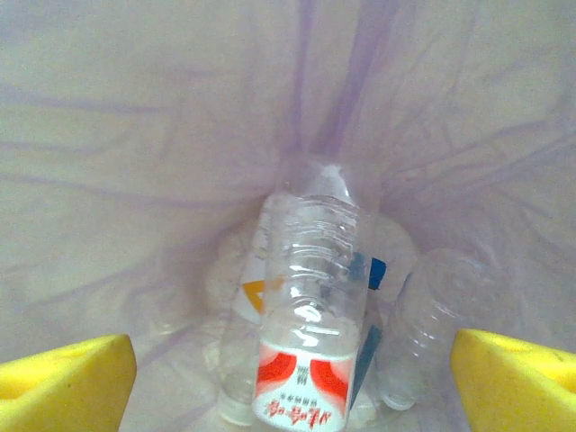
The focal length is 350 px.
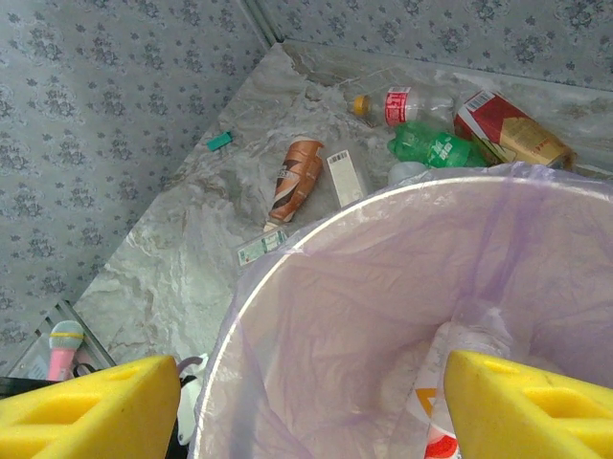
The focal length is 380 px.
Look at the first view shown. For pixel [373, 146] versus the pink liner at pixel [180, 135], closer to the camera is the pink liner at pixel [180, 135].
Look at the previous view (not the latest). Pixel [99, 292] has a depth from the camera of 17.8 centimeters.
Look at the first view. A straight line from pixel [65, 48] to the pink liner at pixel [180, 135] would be 6.6 centimeters long.
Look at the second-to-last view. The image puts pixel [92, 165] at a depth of 13.1 centimeters.
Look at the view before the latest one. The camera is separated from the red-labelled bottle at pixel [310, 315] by 20.8 centimeters.
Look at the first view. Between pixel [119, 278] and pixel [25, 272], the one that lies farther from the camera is pixel [119, 278].
